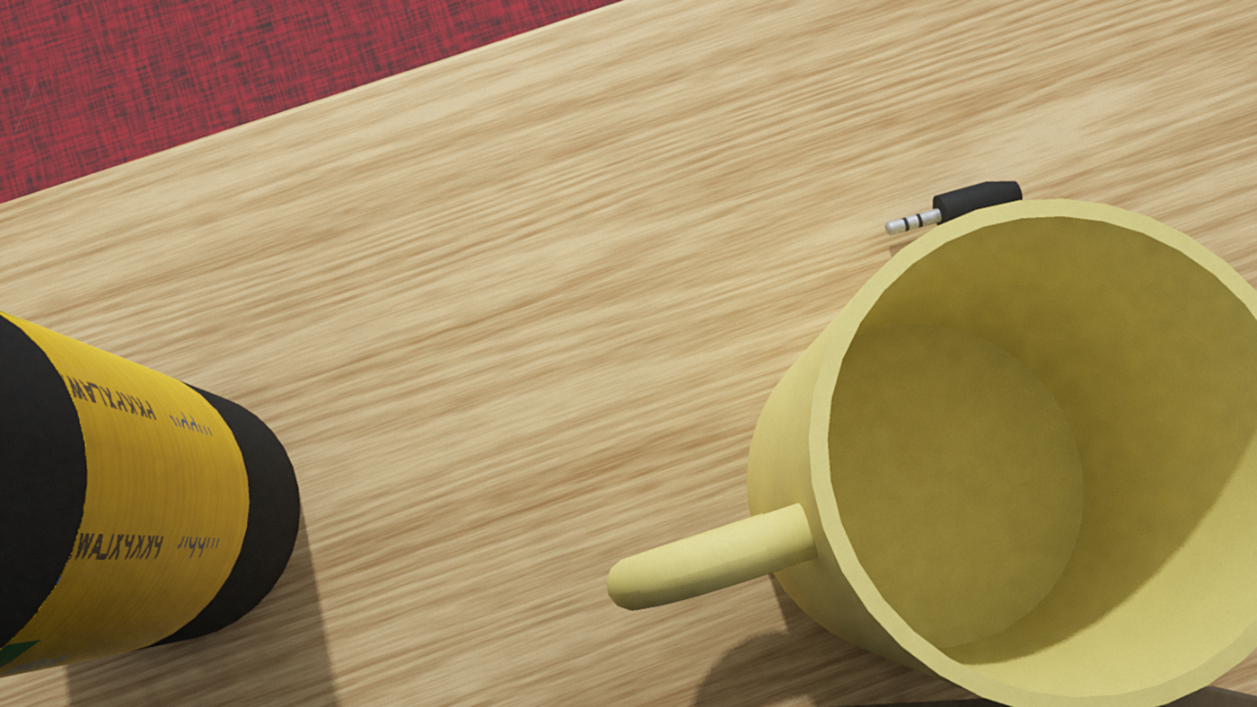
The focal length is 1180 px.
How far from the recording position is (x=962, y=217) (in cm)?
19.6

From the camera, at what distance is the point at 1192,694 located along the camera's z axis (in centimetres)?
26.6

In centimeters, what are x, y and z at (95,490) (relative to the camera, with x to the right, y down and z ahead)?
(-7.9, 2.0, 17.5)

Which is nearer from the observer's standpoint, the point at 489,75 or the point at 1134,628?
the point at 1134,628

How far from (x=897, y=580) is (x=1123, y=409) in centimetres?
6.5

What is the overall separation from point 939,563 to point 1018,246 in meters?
0.095

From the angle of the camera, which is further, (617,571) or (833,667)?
(833,667)

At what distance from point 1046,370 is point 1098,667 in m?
0.089

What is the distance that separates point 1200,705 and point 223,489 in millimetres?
207

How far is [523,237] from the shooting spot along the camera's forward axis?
0.974 feet

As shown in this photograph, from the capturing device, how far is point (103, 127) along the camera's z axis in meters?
1.152

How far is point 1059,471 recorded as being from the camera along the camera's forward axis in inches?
11.17

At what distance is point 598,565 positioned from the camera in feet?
0.930

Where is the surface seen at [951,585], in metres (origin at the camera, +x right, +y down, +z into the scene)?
(0.076, 0.055, 0.279)

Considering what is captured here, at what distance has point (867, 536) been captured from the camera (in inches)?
11.06

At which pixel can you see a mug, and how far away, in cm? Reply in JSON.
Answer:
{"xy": [1014, 465], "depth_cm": 28.4}

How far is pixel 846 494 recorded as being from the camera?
0.283 m

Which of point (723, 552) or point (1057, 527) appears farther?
point (1057, 527)
